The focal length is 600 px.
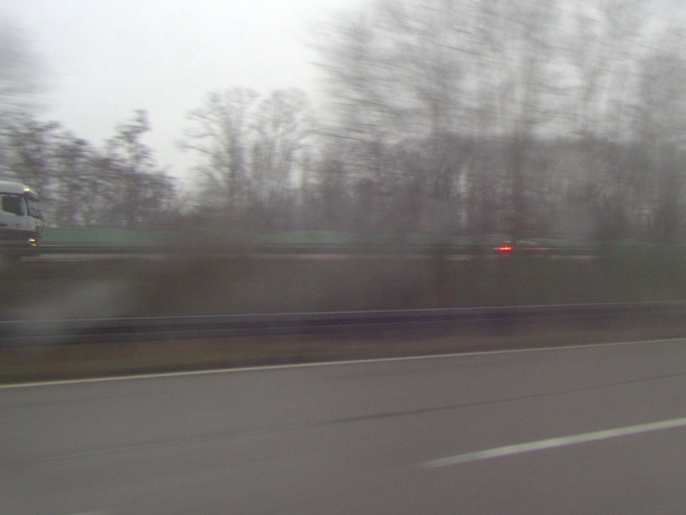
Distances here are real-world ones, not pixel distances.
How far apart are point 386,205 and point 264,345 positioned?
10144 mm

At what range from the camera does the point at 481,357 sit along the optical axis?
8127mm

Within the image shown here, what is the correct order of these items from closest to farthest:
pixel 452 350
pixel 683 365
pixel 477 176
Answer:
1. pixel 683 365
2. pixel 452 350
3. pixel 477 176

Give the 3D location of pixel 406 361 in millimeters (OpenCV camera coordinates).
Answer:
(898, 1383, 8261)

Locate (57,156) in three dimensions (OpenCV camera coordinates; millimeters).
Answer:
(-9099, -3113, 20004)

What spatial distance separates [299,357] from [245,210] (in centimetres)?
1367

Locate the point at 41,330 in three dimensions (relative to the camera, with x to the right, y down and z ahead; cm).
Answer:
(-374, 87, 782)

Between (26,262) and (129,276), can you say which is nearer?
(129,276)

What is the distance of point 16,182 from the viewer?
783 inches

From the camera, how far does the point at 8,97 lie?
19.8m

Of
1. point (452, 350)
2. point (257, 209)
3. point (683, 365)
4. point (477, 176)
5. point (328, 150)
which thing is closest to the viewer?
point (683, 365)

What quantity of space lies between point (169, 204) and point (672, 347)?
15.6 metres

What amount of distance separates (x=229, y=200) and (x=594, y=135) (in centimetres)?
1587

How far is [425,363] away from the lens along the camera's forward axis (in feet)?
26.0

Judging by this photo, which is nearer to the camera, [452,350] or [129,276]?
[452,350]

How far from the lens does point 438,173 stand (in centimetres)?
2236

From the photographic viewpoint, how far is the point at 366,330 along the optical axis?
9721 millimetres

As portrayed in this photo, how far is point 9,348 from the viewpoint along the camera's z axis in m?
8.06

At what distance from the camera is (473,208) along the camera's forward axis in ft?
75.9

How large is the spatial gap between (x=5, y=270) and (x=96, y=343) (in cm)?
1509

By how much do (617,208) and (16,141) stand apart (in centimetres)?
2223

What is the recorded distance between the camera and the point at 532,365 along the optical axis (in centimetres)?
769

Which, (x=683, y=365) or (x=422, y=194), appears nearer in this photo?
(x=683, y=365)
